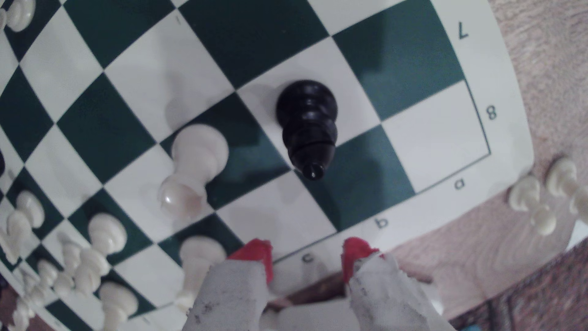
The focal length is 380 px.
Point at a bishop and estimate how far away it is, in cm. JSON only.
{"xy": [308, 125], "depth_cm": 10.8}
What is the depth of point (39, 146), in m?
0.129
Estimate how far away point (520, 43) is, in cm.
11.9
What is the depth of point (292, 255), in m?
0.167
